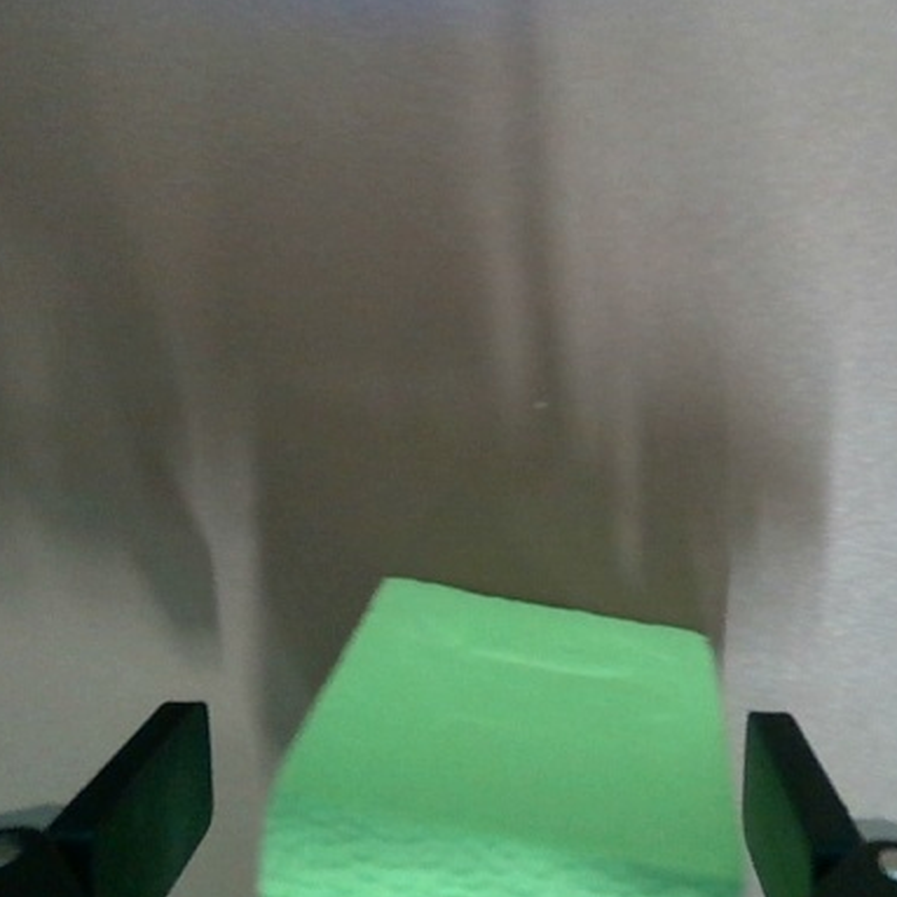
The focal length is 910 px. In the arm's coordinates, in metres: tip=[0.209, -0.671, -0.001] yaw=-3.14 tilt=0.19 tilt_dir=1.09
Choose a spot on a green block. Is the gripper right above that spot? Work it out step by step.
Green block: pixel (507, 783)
Going straight down, the gripper lands at: (484, 734)
Gap right in the image ≈ 0.010 m
Gap up in the image ≈ 0.026 m, after correcting for the viewing angle (in raw pixels, the point is below the landing spot)
Image right, in the arm's axes = (cos(yaw), sin(yaw)) = (cos(-3.14), sin(-3.14)) = (-1.000, -0.002)
Image up, in the arm's axes = (-sin(yaw), cos(yaw)) = (0.002, -1.000)
Move = gap right · image right + gap up · image up = 0.010 · (-1.000, -0.002) + 0.026 · (0.002, -1.000) = (-0.010, -0.026) m
New position = tip + move = (0.209, -0.671) + (-0.010, -0.026) = (0.199, -0.697) m
Distance to move = √((-0.010)² + (-0.026)²) = 0.028 m
Lined up (within 0.02 m)? 0.028 ≥ 0.02, so no
